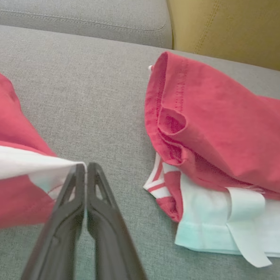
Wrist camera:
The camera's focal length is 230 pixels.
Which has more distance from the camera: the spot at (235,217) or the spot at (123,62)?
the spot at (123,62)
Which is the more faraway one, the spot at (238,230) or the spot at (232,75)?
the spot at (232,75)
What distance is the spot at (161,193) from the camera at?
18.8 cm
